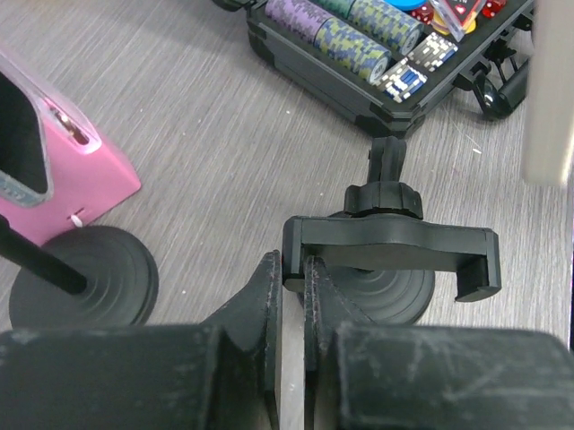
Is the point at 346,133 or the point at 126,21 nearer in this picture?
the point at 346,133

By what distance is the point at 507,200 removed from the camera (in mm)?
356

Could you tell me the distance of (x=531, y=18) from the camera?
405mm

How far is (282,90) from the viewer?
420 millimetres

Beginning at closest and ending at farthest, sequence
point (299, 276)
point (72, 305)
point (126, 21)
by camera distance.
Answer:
point (299, 276) < point (72, 305) < point (126, 21)

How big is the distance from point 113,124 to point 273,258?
0.33m

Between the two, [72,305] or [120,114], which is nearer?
[72,305]

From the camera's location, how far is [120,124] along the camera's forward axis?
0.40 meters

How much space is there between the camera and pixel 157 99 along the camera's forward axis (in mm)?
417

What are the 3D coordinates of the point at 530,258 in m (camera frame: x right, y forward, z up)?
(0.213, 0.329, -0.038)

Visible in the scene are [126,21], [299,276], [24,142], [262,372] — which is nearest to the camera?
[262,372]

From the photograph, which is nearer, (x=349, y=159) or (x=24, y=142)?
(x=24, y=142)

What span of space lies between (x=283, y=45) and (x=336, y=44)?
0.181 feet

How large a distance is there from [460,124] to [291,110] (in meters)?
0.18

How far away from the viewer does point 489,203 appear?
0.35m

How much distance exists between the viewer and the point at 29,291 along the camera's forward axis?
1.007 feet

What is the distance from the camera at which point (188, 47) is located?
17.81 inches

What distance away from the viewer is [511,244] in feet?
1.10

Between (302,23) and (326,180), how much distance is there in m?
0.16

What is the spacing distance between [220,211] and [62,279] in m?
0.13

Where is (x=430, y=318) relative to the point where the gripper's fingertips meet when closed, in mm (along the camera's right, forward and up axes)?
(114, 155, -64)

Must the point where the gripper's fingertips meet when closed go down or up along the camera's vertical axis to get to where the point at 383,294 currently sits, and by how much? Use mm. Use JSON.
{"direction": "down", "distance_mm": 43}

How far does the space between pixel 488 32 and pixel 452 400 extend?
17.69 inches

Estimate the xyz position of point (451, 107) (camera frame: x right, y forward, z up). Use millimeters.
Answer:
(176, 406, 114)

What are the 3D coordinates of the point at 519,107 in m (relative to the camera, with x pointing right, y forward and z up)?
(0.251, 0.407, 0.117)

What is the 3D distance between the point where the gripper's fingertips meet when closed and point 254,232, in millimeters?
198

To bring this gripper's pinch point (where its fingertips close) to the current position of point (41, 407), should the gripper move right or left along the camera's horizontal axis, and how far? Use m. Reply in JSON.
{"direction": "left", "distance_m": 0.020}
